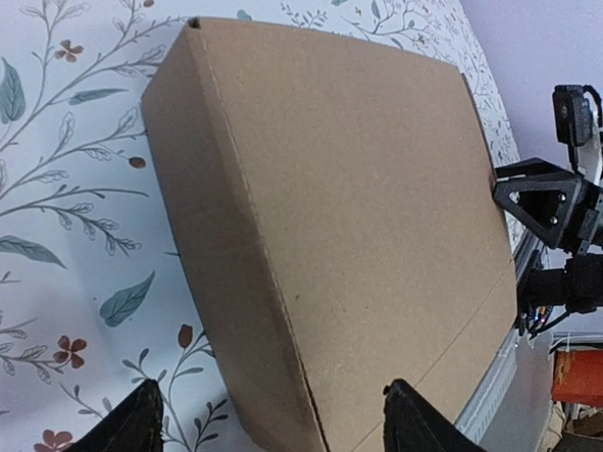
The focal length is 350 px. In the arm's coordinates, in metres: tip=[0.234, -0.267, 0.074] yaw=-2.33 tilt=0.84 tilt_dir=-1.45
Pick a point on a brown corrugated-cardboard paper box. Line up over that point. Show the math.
Brown corrugated-cardboard paper box: pixel (322, 164)
Where the gripper would land: (182, 355)
Offset right in the image ≈ 0.031 m
Offset up in the image ≈ 0.081 m
Image right, in the arm's axes = (cos(yaw), sin(yaw)) = (cos(-2.33), sin(-2.33)) = (-0.688, -0.725)
Image up, in the arm's axes = (-sin(yaw), cos(yaw)) = (0.725, -0.688)
Move = offset right * image right + offset up * image up = 0.031 * (-0.688, -0.725) + 0.081 * (0.725, -0.688) = (0.037, -0.078) m
New position = tip + move = (0.234, -0.267) + (0.037, -0.078) = (0.271, -0.345) m
Distance to move = sqrt(0.037^2 + (-0.078)^2) = 0.086 m
Already lined up (within 0.02 m)? 0.086 >= 0.02, so no
